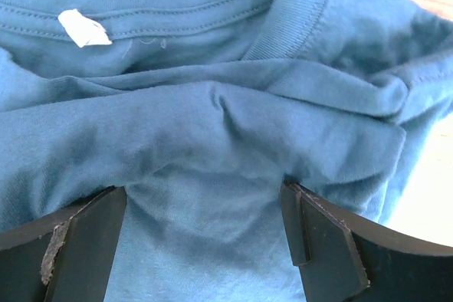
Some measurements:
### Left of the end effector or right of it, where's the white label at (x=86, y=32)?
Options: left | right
left

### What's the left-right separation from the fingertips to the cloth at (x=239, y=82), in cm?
1.6 centimeters to the right.

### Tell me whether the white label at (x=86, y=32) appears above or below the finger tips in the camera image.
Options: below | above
above

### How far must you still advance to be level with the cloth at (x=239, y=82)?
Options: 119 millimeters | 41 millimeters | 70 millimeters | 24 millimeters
24 millimeters

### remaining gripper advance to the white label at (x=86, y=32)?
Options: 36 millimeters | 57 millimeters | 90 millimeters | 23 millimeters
36 millimeters

